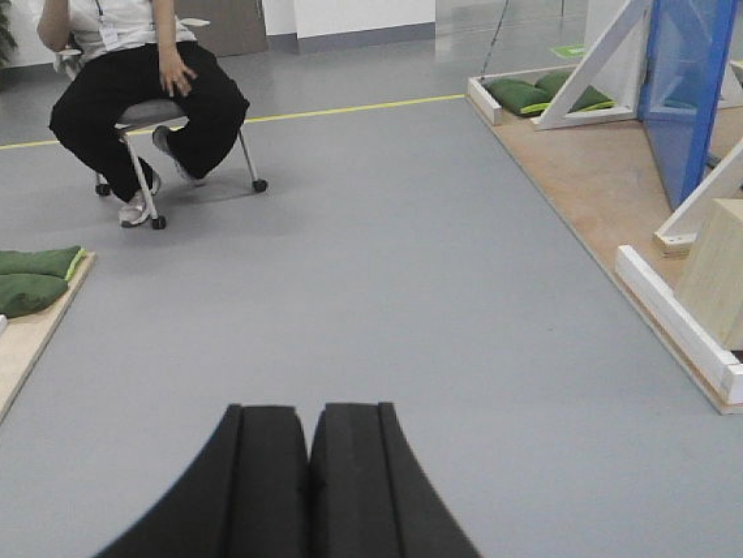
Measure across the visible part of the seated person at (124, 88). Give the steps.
Actual span ~ 57.7 cm
Opposite edges: (57, 140), (195, 36)
Span in pixels = sqrt((195 - 57)**2 + (140 - 36)**2) = 173 px
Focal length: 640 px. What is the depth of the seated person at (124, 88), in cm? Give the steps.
Depth = focal length * actual span / span in pixels = 640 * 57.7 / 173 = 213.5 cm
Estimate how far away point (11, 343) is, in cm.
177.9
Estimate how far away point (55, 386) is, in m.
1.61
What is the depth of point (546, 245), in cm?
193.1
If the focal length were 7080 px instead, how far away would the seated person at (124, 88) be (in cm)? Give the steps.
Depth = focal length * actual span / span in pixels = 7080 * 57.7 / 173 = 2361.4 cm
